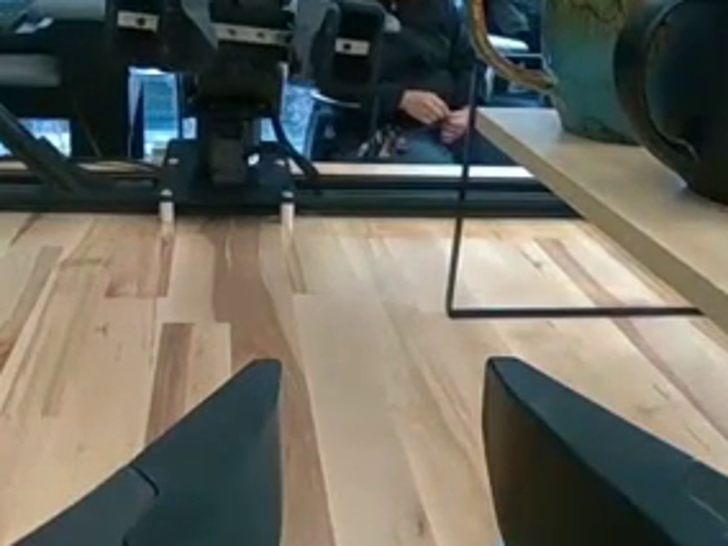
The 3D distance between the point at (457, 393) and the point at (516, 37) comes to 315 cm.
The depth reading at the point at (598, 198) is 37 cm.
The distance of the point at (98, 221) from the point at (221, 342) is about 26 cm.
